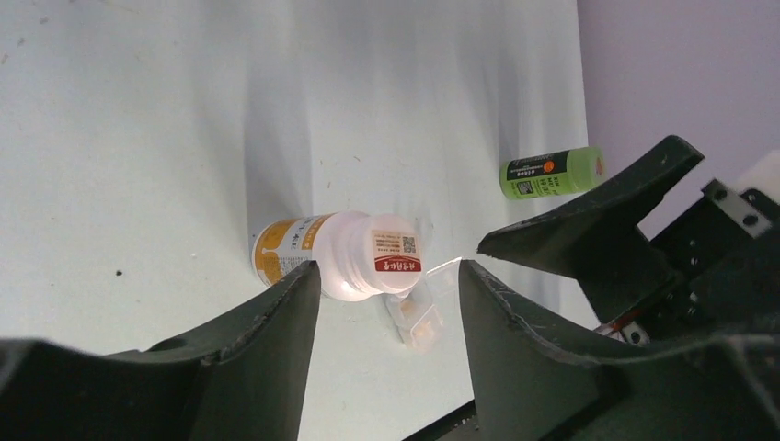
Q: Estimate the distance between the fingertips and the white bottle seen at (361, 245).
A: 3.8 cm
Q: Gripper needs to go left or right to reach the green bottle seen at (564, 172)?
A: right
Q: How far is the red label seen at (391, 264) displaced sideways from the gripper fingers?
A: right by 0.1 cm
